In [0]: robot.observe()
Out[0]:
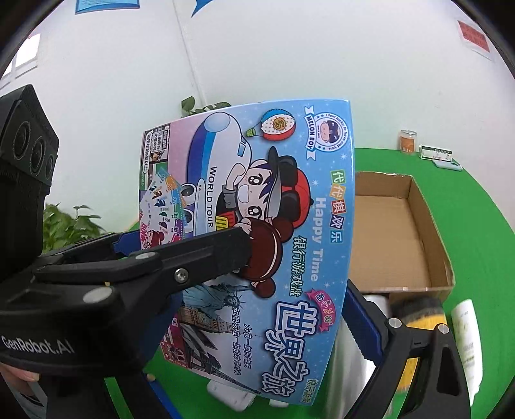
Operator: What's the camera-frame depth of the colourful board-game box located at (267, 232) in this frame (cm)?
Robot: About 9.1 cm
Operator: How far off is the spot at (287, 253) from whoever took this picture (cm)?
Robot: About 8.8 cm
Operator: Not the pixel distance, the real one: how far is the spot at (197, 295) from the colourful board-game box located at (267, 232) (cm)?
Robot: About 5.8 cm
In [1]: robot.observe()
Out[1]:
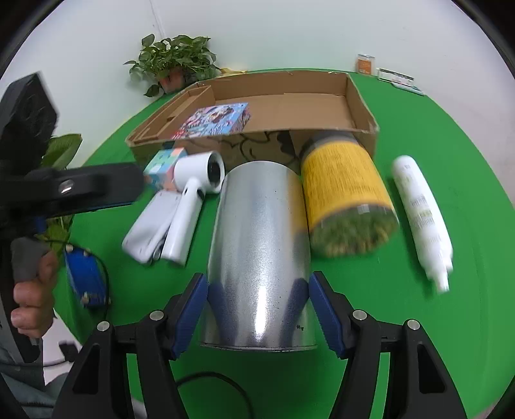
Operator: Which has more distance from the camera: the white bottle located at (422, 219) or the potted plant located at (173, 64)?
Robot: The potted plant
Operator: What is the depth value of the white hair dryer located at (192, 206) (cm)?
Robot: About 22.9 cm
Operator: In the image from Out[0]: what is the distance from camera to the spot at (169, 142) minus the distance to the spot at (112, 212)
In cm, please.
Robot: About -58.3 cm
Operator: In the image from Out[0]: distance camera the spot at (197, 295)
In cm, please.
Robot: About 10.8 cm
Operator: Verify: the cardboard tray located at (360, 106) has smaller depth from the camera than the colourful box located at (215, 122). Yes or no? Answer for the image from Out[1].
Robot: Yes
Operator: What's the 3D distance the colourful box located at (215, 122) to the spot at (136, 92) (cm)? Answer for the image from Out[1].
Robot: About 84.0 cm
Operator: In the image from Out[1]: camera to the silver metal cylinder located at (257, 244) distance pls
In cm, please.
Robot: About 13.2 cm
